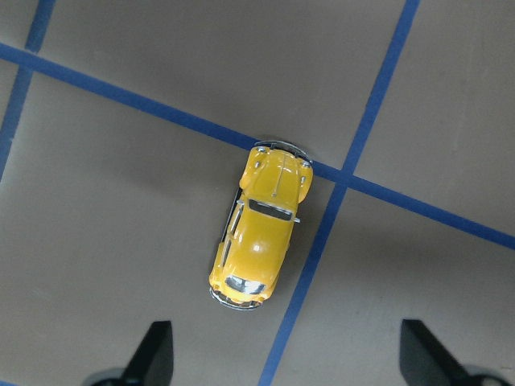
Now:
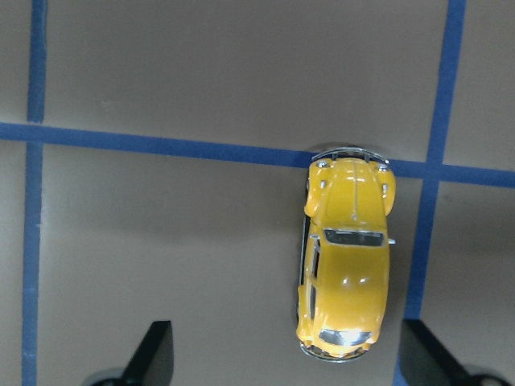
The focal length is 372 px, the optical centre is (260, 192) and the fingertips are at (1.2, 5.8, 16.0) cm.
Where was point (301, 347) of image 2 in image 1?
[209, 291]
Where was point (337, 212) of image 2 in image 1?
[262, 189]
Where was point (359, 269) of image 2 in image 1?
[268, 235]
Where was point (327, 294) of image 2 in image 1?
[239, 249]
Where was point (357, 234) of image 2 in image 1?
[273, 208]
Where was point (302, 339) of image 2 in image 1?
[211, 284]
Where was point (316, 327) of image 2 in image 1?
[225, 274]
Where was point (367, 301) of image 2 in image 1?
[268, 261]
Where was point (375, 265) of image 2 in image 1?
[280, 234]
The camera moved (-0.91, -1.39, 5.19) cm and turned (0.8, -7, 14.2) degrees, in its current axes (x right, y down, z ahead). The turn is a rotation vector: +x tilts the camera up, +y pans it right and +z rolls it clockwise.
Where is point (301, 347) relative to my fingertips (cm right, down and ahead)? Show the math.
In image 1: (209, 291)
Lens distortion: small
Without the rotation = (209, 291) rotated by (-0.8, 7, -14.2) degrees = (281, 300)
Disparity in y = 300 - 347 = -47 px
Pixels from centre = 300 - 192 = 108 px
Depth = (focal length · move down - pixels from centre · move ahead) / disparity = (372 · (-1.39) - 108 · 5.19) / (-47) = (-517.08 - 560.52) / (-47) = -1077.6 / (-47) = 22.9 cm
Right of the camera = (x - centre x) · depth / focal length = (301 - 260) · 22.9 / 372 = 2.5 cm
Down from the camera = (y - centre y) · depth / focal length = (347 - 192) · 22.9 / 372 = 9.5 cm
Offset = (right, down, depth) - fingertips = (2.5, 9.5, 22.9) - (1.2, 5.8, 16.0) = (1.3, 3.7, 6.9) cm
Is that point where the fingertips would close? no
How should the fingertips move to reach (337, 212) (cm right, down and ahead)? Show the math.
In image 1: (262, 189)
Lens distortion: small
Without the rotation = (262, 189) rotated by (-0.8, 7, -14.2) degrees = (307, 188)
Disparity in x = 307 - 337 = -30 px
Pixels from centre = 307 - 260 = 47 px
Depth = (focal length · move right - pixels from centre · move ahead) / disparity = (372 · (-0.91) - 47 · 5.19) / (-30) = (-338.52 - 243.93) / (-30) = -582.45 / (-30) = 19.4 cm
Right of the camera = (x - centre x) · depth / focal length = (337 - 260) · 19.4 / 372 = 4.0 cm
Down from the camera = (y - centre y) · depth / focal length = (212 - 192) · 19.4 / 372 = 1.0 cm
Offset = (right, down, depth) - fingertips = (4.0, 1.0, 19.4) - (1.2, 5.8, 16.0) = (2.8, -4.8, 3.4) cm
Is that point where the fingertips would close? no
